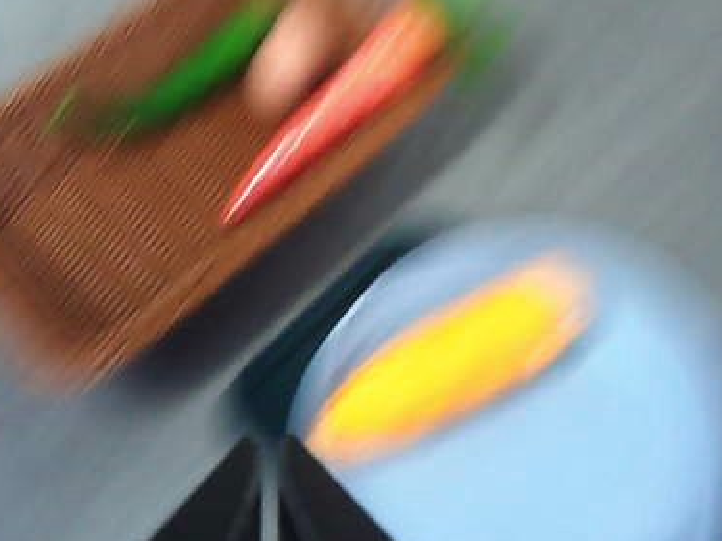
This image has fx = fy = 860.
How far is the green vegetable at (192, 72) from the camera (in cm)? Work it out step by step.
Physical span ≈ 14.4 cm
Edge pixels: (109, 135), (283, 5)
Span in pixels = √((283 - 109)² + (135 - 5)²) = 217 px
Depth = focal length · physical span / span in pixels = 860 · 14.4 / 217 = 57.1 cm
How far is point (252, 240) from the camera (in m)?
0.448
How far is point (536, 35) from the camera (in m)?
0.599
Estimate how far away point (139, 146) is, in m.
0.561
